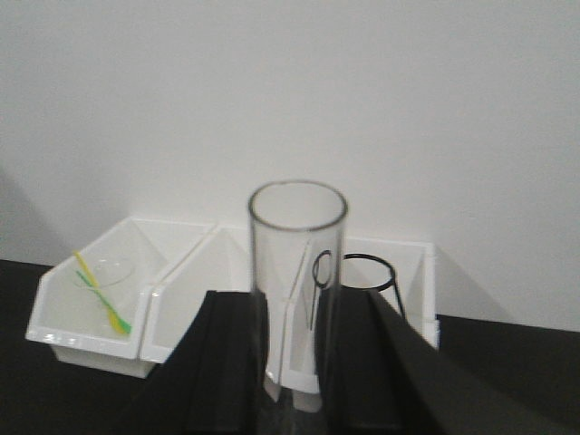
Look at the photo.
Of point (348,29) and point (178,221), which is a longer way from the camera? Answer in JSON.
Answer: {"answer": "point (178,221)"}
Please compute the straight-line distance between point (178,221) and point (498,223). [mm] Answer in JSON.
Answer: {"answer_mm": 454}
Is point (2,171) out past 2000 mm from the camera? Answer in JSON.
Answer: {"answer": false}
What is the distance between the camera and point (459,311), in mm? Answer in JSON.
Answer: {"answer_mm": 627}
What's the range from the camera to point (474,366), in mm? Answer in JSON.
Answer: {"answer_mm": 547}
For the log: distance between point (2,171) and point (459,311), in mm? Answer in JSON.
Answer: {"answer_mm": 760}
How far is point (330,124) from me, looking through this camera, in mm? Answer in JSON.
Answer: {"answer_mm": 574}
